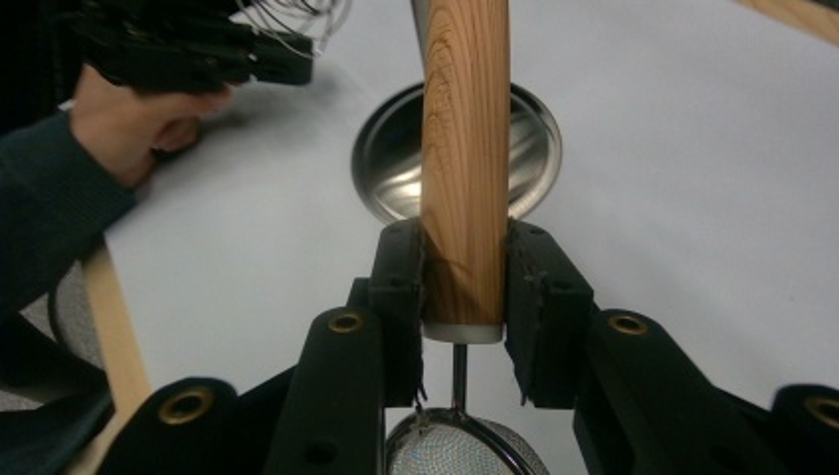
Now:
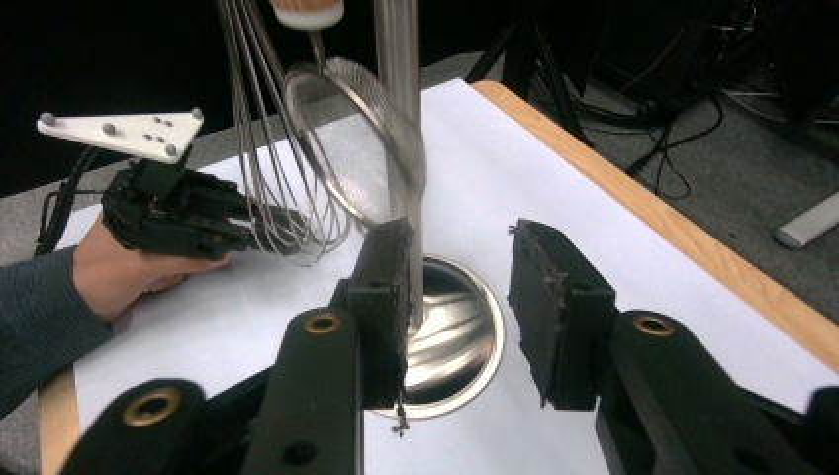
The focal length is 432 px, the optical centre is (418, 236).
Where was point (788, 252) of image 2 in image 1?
out of view
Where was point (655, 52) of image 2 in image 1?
out of view
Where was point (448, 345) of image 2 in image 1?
hidden
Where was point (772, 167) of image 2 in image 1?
out of view
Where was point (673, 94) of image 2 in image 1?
out of view
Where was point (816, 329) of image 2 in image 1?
out of view
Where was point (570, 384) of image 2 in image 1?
on the gripper
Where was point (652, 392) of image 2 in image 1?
on the gripper
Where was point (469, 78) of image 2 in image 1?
out of view
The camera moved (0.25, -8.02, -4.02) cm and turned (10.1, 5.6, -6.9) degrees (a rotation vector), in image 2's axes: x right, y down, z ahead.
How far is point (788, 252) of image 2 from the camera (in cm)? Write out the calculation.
Match in image 1: out of view, so can't triangulate
Estimated depth ≈ 117.3 cm
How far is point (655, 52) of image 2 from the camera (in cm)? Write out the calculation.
Match in image 1: out of view, so can't triangulate
Estimated depth ≈ 137.9 cm
